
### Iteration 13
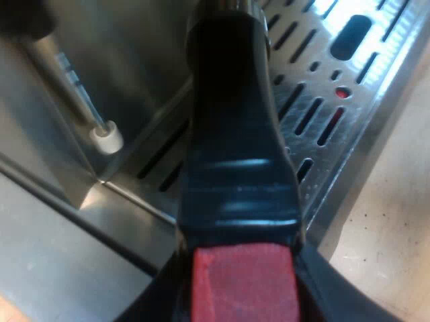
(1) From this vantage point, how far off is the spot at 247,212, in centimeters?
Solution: about 8.4cm
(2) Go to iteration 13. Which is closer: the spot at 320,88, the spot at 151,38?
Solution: the spot at 151,38
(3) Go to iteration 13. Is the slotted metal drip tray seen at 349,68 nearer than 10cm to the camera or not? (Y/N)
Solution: N

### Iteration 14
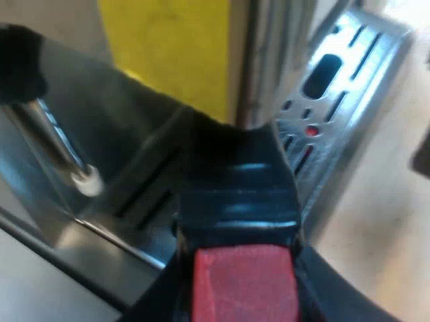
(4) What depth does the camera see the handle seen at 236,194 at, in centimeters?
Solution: about 8.7cm
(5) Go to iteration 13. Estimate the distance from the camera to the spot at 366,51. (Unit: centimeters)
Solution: about 29.7cm

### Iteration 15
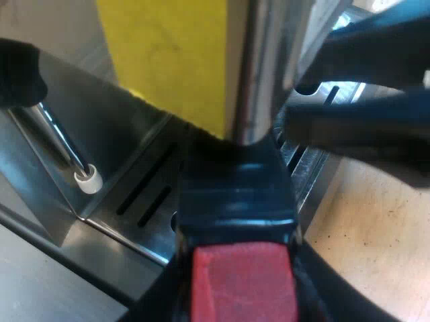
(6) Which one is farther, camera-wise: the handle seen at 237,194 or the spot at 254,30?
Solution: the handle seen at 237,194
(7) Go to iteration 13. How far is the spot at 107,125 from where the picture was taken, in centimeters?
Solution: about 21.7cm

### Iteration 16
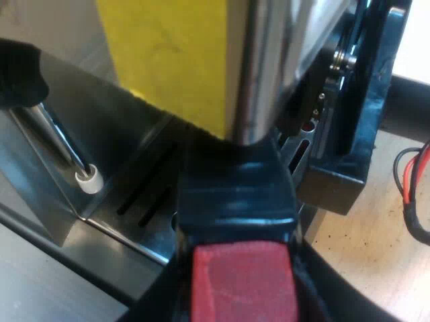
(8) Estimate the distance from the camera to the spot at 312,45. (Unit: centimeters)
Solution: about 7.4cm
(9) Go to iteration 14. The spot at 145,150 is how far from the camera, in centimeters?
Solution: about 27.9cm
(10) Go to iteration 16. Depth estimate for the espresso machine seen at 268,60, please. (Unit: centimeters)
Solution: about 6.6cm
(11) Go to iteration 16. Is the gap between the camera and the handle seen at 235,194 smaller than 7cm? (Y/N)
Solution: N
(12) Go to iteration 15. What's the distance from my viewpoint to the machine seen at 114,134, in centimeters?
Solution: about 24.9cm
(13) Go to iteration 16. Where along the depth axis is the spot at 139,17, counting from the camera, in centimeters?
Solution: about 6.8cm
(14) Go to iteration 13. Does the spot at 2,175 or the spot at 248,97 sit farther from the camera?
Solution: the spot at 2,175
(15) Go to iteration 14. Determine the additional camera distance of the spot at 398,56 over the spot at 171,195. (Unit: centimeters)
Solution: about 8.3cm
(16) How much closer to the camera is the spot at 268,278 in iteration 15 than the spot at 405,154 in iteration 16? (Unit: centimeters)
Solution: 28.0cm
